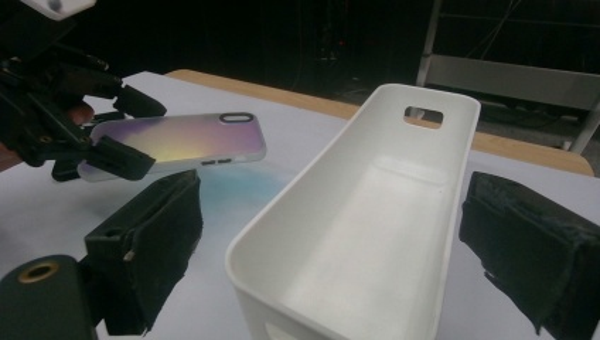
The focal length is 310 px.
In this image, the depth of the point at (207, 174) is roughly 0.363 m.
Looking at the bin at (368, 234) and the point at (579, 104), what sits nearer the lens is the bin at (368, 234).
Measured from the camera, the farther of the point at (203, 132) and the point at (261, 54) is the point at (261, 54).
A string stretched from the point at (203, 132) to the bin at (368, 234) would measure 0.174 m.
